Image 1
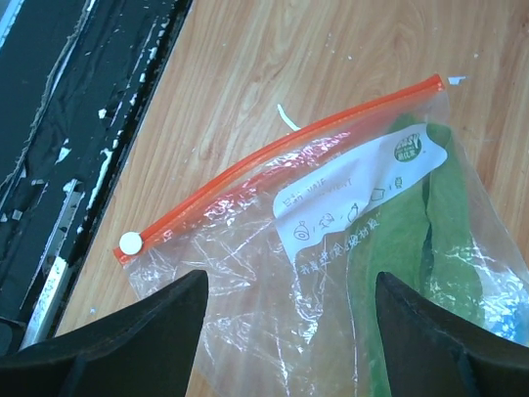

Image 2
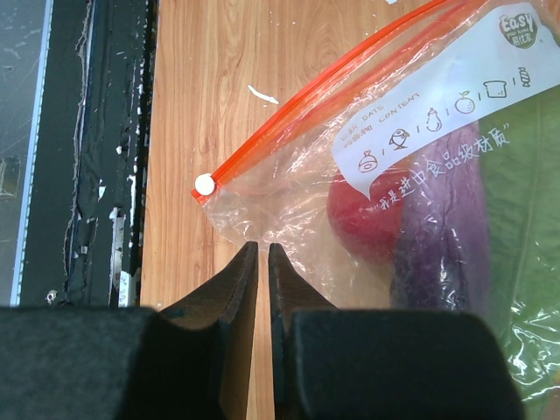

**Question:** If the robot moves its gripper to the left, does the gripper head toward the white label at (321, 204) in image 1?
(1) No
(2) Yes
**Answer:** 1

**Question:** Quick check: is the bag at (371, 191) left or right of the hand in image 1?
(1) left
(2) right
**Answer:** 2

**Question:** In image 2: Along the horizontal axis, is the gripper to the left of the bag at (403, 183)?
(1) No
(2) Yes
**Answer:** 2

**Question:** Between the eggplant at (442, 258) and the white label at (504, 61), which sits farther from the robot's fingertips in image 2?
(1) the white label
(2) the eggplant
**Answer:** 1

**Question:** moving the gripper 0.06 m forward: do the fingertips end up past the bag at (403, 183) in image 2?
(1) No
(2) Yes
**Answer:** 2

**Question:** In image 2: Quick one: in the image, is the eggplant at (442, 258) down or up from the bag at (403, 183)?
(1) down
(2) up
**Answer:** 1

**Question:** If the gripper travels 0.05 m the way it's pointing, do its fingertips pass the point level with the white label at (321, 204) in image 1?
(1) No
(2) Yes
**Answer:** 1

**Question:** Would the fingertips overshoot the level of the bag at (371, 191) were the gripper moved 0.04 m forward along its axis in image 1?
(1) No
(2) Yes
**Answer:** 1

